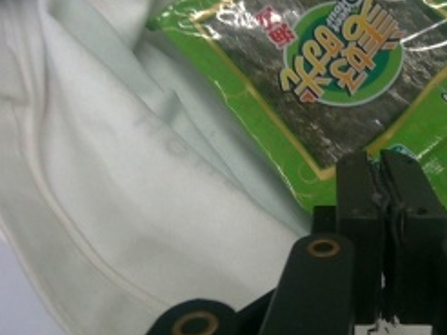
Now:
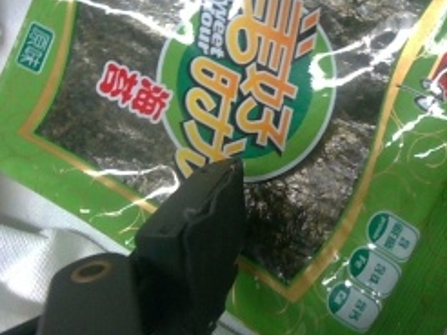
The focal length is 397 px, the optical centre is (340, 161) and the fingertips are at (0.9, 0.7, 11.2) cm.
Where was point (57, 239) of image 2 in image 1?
[171, 95]
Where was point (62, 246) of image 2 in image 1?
[171, 101]
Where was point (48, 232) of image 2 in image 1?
[164, 88]
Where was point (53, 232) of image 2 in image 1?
[169, 90]
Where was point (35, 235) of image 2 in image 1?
[158, 87]
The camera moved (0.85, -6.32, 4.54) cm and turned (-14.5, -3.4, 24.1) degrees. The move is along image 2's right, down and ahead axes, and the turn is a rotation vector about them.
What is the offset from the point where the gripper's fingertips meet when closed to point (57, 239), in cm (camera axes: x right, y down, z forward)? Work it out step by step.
Same point in image 1: (171, 95)
Lens distortion: small
With the camera's turn undone = (171, 95) rotated by (14.5, 3.4, -24.1) degrees = (156, 66)
Parallax in y = 66 - 239 = -173 px
Pixels from centre = 66 - 161 = -95 px
Depth = (focal length * move down - pixels from centre * move ahead) / parallax = (397 * (-6.32) - (-95) * 4.54) / (-173) = (-2509.04 - (-431.3)) / (-173) = -2077.74 / (-173) = 12.0 cm
Right of the camera ≈ -8.7 cm
Down from the camera ≈ 2.4 cm
Offset = (right, down, depth) - fingertips = (-8.7, 2.4, 12.0) - (0.9, 0.7, 11.2) = (-9.6, 1.7, 0.8) cm
Would the fingertips close on that exact spot? no
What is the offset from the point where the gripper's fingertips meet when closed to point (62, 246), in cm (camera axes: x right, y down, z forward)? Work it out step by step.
Same point in image 1: (171, 101)
Lens distortion: small
With the camera's turn undone = (171, 101) rotated by (14.5, 3.4, -24.1) degrees = (159, 72)
Parallax in y = 72 - 246 = -174 px
Pixels from centre = 72 - 161 = -89 px
Depth = (focal length * move down - pixels from centre * move ahead) / parallax = (397 * (-6.32) - (-89) * 4.54) / (-174) = (-2509.04 - (-404.06)) / (-174) = -2104.98 / (-174) = 12.1 cm
Right of the camera = (x - centre x) * depth / focal length = (62 - 340) * 12.1 / 397 = -8.5 cm
Down from the camera = (y - centre y) * depth / focal length = (246 - 161) * 12.1 / 397 = 2.6 cm
Offset = (right, down, depth) - fingertips = (-8.5, 2.6, 12.1) - (0.9, 0.7, 11.2) = (-9.4, 1.9, 0.9) cm
Would the fingertips close on that exact spot? no
